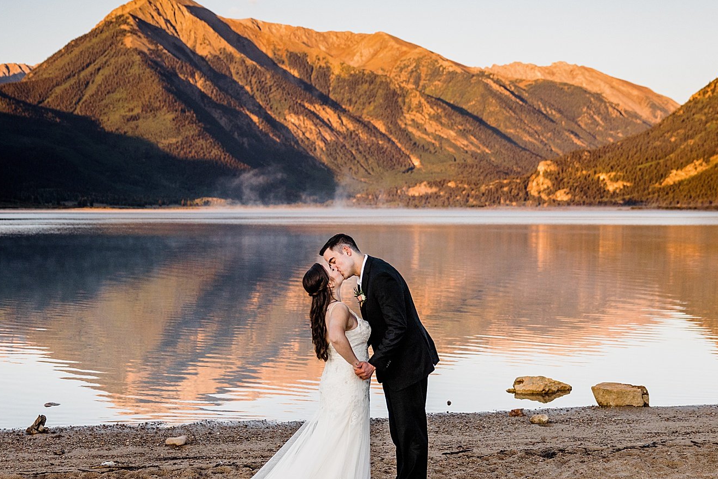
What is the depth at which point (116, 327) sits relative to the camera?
2742 centimetres

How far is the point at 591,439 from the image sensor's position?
12.0 m

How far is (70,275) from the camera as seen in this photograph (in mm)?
47581

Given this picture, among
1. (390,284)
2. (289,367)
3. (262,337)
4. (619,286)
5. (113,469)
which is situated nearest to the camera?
(390,284)

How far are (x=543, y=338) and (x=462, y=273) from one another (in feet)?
78.4

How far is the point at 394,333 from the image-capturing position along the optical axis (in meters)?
7.55

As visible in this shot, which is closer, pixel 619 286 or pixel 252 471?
pixel 252 471

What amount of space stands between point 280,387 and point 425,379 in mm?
10201

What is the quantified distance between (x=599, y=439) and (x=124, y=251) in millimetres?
61034

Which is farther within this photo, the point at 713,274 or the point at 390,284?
the point at 713,274

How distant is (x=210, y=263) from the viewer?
5704 cm

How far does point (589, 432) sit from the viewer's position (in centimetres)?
1270

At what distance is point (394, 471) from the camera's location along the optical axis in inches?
394

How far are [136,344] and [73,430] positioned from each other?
11.0 meters

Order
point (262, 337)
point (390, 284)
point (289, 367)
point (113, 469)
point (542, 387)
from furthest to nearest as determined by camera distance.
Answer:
point (262, 337) → point (289, 367) → point (542, 387) → point (113, 469) → point (390, 284)

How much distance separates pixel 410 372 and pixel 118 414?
8795 millimetres

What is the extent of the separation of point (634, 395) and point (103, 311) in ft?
70.3

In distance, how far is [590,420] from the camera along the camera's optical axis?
13873 millimetres

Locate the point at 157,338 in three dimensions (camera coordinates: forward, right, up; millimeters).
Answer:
(25040, -5953, -2913)

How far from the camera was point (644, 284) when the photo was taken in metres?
43.2

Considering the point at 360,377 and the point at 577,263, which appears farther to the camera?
the point at 577,263

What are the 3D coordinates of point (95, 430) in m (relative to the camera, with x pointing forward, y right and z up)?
(13.02, -4.06, -2.94)

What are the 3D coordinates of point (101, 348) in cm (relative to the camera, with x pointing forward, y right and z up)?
(2302, -699, -297)
